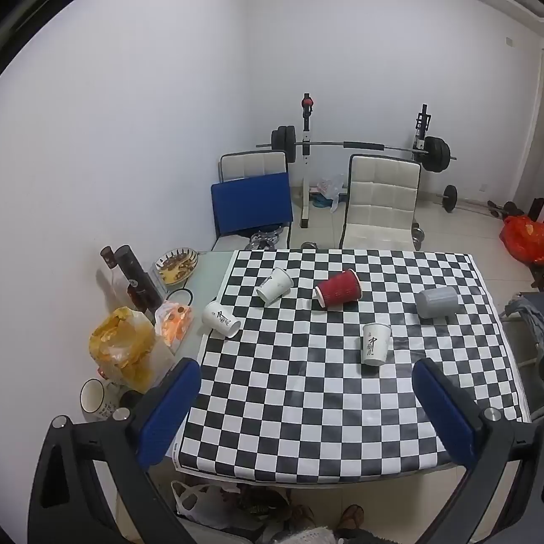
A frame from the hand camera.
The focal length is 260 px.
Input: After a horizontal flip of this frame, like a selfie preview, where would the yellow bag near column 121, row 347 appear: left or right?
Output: right
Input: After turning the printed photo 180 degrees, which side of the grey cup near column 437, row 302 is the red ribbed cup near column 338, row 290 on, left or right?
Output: right
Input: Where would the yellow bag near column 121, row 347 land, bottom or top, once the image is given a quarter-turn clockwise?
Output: top
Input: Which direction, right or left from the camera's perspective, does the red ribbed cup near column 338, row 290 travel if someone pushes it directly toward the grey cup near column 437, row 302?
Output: right
